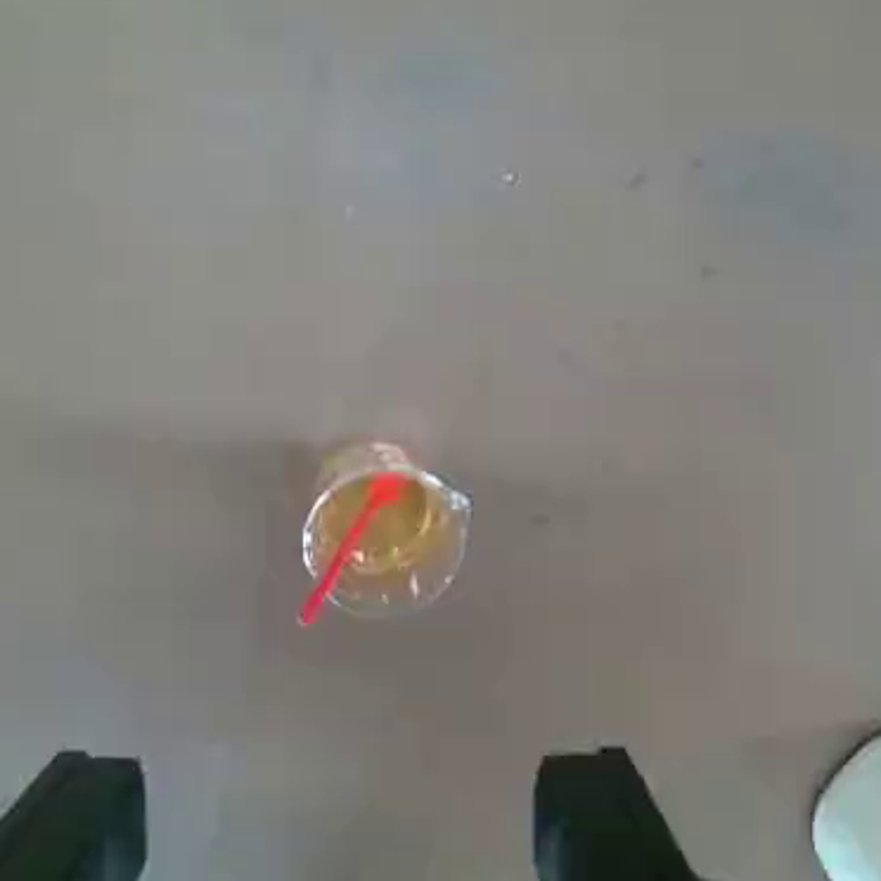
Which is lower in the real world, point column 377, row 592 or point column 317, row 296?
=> Point column 317, row 296
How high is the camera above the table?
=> 0.521m
